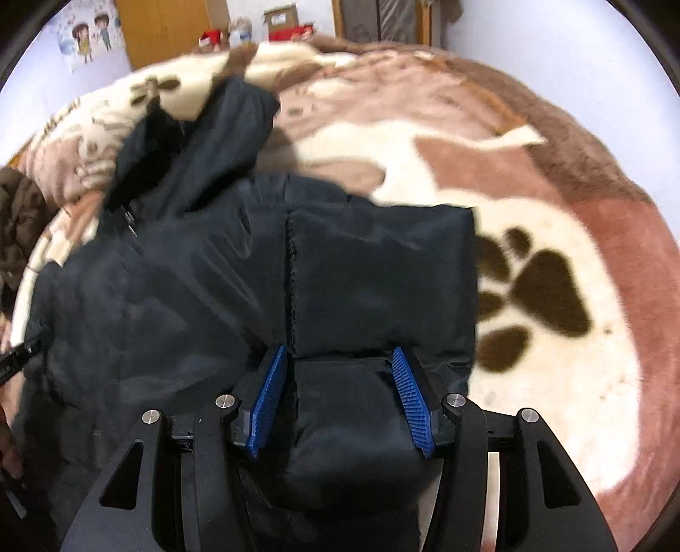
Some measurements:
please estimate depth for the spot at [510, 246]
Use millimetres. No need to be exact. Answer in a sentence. The distance between the lens and the spot at [510, 246] is 173 mm.
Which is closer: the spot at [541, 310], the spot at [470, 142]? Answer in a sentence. Of the two, the spot at [541, 310] and the spot at [470, 142], the one nearest the camera is the spot at [541, 310].
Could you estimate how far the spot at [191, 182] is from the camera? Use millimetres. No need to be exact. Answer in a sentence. The camera depth at the spot at [191, 182] is 182 mm.
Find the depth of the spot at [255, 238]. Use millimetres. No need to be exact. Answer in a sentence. Seen from the camera, the spot at [255, 238] lies at a depth of 127 mm.
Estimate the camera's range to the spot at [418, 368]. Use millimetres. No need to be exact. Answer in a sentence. The camera is separated from the spot at [418, 368] by 94 mm.
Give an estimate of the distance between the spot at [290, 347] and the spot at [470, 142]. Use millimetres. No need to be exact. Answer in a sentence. Going straight from the spot at [290, 347] to the spot at [470, 142] covers 315 mm.
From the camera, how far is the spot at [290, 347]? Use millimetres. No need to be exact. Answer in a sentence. The range from the camera to the spot at [290, 347] is 120 mm.
